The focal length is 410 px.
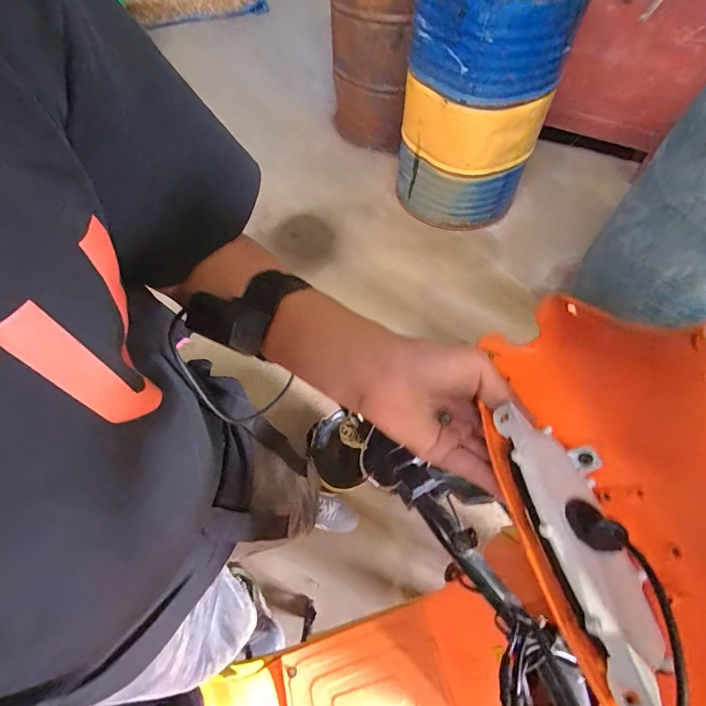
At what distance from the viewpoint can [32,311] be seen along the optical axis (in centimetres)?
18.8

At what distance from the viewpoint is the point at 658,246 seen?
4.085ft

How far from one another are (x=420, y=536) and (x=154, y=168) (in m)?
1.215

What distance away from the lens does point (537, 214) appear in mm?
1861

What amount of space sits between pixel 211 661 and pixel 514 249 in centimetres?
175.2

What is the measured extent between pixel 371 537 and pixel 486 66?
1.477 m

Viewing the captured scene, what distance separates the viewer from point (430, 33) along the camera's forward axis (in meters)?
1.260

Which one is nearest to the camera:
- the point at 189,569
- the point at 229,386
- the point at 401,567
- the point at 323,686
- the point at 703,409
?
the point at 703,409

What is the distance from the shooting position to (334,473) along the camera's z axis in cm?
129.3

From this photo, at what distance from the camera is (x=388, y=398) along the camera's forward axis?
27.5 centimetres

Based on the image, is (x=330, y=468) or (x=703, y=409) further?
(x=330, y=468)

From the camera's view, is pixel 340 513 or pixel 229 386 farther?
pixel 340 513

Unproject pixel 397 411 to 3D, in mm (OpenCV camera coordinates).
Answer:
(30, 39, 277)

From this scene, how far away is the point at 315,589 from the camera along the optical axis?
46.66 inches

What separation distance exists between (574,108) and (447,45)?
89.6cm

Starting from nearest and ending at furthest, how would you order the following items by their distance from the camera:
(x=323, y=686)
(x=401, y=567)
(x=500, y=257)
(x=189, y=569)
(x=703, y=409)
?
(x=703, y=409)
(x=189, y=569)
(x=323, y=686)
(x=401, y=567)
(x=500, y=257)

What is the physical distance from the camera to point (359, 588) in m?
1.184

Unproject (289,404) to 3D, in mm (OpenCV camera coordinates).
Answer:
(-242, 193, 1548)

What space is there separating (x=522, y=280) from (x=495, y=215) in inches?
12.06

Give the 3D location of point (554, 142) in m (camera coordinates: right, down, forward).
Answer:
(1.000, -1.045, 1.990)

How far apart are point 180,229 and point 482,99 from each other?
1325mm

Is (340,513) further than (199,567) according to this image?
Yes

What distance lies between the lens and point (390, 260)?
6.436ft
